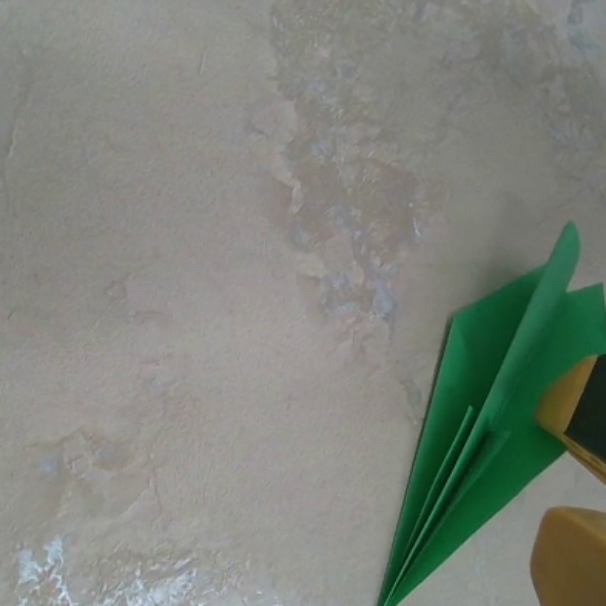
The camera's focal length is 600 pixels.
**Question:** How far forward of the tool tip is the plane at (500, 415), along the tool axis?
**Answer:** 16.8 centimetres

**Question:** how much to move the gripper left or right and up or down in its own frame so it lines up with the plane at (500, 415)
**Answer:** right by 13.0 centimetres and down by 9.4 centimetres

